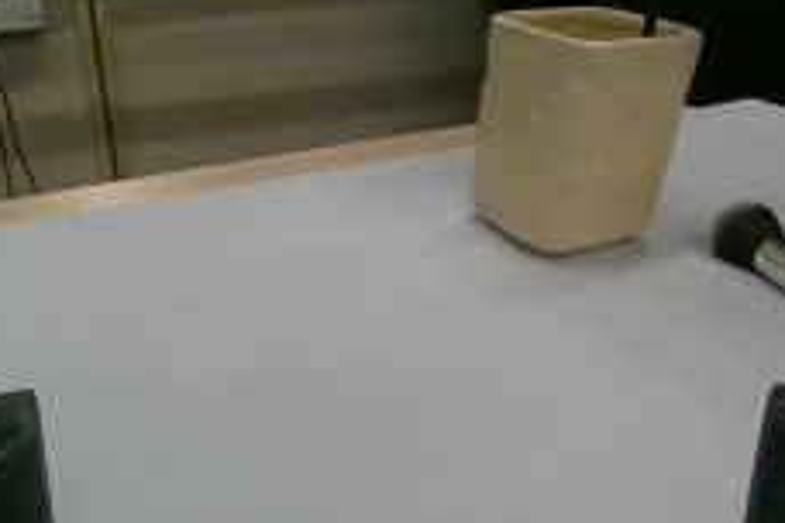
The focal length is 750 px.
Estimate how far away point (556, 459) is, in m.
0.265
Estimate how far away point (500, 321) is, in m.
0.342
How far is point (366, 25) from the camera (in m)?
1.636
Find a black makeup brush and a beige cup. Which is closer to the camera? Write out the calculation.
Black makeup brush: pixel (752, 242), depth ~ 37.7 cm
Beige cup: pixel (583, 91), depth ~ 34.0 cm
Comparison: 34.0 < 37.7
Answer: beige cup
